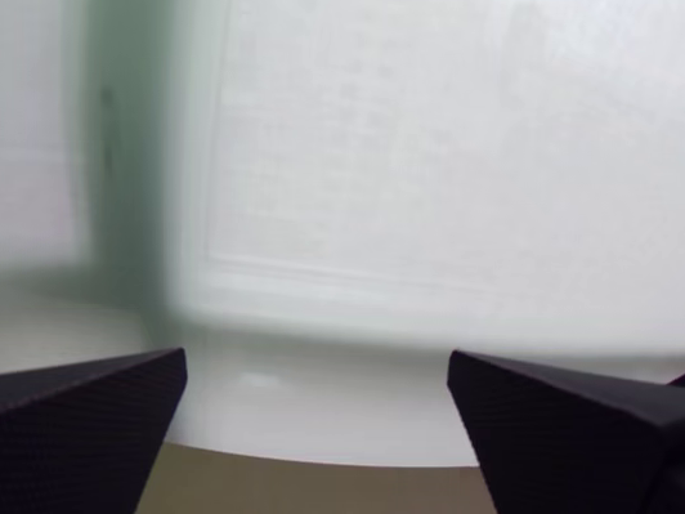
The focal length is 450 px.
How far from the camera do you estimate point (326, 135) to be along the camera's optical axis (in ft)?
1.281

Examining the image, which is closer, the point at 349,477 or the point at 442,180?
the point at 442,180

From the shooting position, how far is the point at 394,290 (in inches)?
19.29

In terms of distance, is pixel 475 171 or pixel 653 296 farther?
pixel 653 296

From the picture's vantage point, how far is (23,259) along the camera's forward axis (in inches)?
16.62

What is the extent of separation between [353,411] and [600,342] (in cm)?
38.4

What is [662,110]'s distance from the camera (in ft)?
1.285

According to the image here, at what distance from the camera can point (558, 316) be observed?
53.8cm

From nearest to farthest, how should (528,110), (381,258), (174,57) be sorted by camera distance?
(174,57) → (528,110) → (381,258)

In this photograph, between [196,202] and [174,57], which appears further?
[196,202]

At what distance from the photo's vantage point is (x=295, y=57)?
1.147 ft

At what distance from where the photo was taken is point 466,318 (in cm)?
52.2

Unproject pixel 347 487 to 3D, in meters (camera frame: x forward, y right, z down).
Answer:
(0.540, 0.010, 0.309)

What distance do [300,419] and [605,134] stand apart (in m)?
0.530

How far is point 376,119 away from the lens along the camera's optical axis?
38.6 cm

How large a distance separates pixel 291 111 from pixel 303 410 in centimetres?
39.8

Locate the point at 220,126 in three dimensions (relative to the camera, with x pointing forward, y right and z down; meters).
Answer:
(0.376, -0.108, -0.117)

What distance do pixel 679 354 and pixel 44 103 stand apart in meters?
1.026

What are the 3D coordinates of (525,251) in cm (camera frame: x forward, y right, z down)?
(47.8, 21.0, -0.5)

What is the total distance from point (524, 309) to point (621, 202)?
181mm

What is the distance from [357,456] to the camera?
1.939ft

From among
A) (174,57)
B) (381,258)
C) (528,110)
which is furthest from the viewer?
(381,258)
